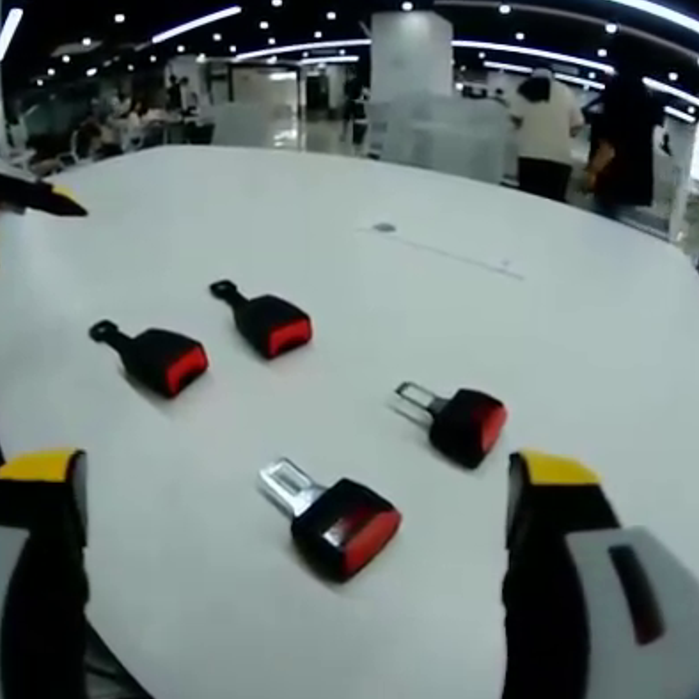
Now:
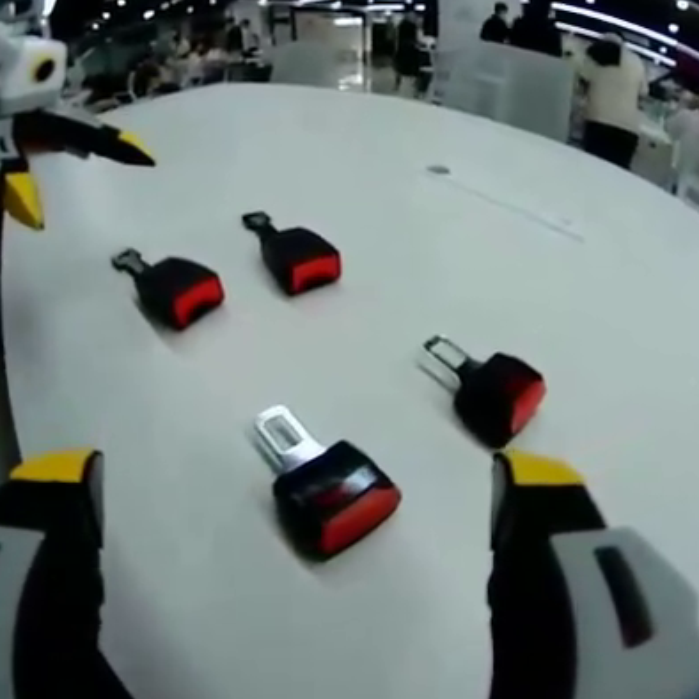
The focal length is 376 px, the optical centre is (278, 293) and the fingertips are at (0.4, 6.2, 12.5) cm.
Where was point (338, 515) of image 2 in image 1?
[353, 540]
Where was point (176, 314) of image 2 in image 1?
[168, 383]
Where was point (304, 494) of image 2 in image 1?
[320, 527]
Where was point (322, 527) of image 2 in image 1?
[341, 553]
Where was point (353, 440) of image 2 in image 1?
[353, 477]
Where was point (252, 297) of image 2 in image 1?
[233, 362]
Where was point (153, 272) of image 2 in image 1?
[135, 343]
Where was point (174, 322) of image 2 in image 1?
[166, 390]
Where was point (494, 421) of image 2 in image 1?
[467, 446]
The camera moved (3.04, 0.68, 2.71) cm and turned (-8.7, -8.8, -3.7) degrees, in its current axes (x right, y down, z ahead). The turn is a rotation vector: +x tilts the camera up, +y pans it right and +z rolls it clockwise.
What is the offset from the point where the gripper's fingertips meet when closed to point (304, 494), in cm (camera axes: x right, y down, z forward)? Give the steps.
In image 1: (320, 527)
Lens distortion: significant, but it mostly cancels in the depth
Without the rotation = (320, 527) rotated by (8.7, 8.8, 3.7) degrees = (361, 463)
Disparity in x = 361 − 304 = 57 px
Pixels from centre = 361 − 278 = 83 px
Depth = (focal length × move right − pixels from centre × move ahead) / disparity = (376 × 3.04 − 83 × 2.71) / 57 = (1143.04 − 224.93) / 57 = 918.11 / 57 = 16.1 cm
Right of the camera ≈ 1.2 cm
Down from the camera ≈ 9.6 cm
From the fingertips = (right, down, depth) − fingertips = (1.2, 9.6, 16.1) − (0.4, 6.2, 12.5) = (0.8, 3.4, 3.6) cm
Between the fingers? no
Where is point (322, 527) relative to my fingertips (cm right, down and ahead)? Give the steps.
In image 1: (341, 553)
Lens distortion: significant, but it mostly cancels in the depth
Without the rotation = (341, 553) rotated by (8.7, 8.8, 3.7) degrees = (380, 488)
Disparity in x = 380 − 322 = 58 px
Pixels from centre = 380 − 278 = 102 px
Depth = (focal length × move right − pixels from centre × move ahead) / disparity = (376 × 3.04 − 102 × 2.71) / 58 = (1143.04 − 276.42) / 58 = 866.62 / 58 = 14.9 cm
Right of the camera ≈ 2.0 cm
Down from the camera ≈ 10.9 cm
From the fingertips = (right, down, depth) − fingertips = (2.0, 10.9, 14.9) − (0.4, 6.2, 12.5) = (1.6, 4.7, 2.4) cm
Between the fingers? no
